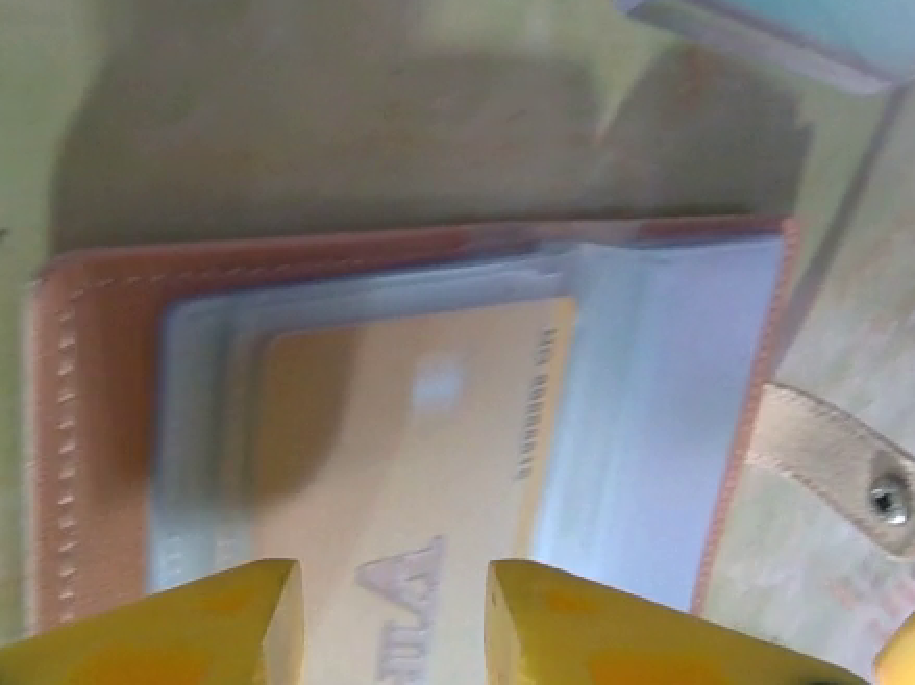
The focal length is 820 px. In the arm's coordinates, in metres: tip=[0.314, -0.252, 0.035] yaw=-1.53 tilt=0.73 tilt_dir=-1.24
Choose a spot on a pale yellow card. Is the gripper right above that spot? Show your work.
Pale yellow card: at (405, 429)
Going straight down, the gripper lands at: (334, 505)
Gap right in the picture ≈ 0.011 m
Gap up in the picture ≈ 0.008 m
Picture right, in the arm's axes = (cos(yaw), sin(yaw)) = (cos(-1.53), sin(-1.53)) = (0.041, -0.999)
Picture up, in the arm's axes = (-sin(yaw), cos(yaw)) = (0.999, 0.041)
Move = gap right × picture right + gap up × picture up = 0.011 × (0.041, -0.999) + 0.008 × (0.999, 0.041) = (0.008, -0.011) m
Goal = tip + move = (0.314, -0.252) + (0.008, -0.011) = (0.322, -0.263) m
Distance to move = √(0.008² + (-0.011)²) = 0.014 m
Lined up (within 0.02 m)? 0.014 < 0.02, so yes
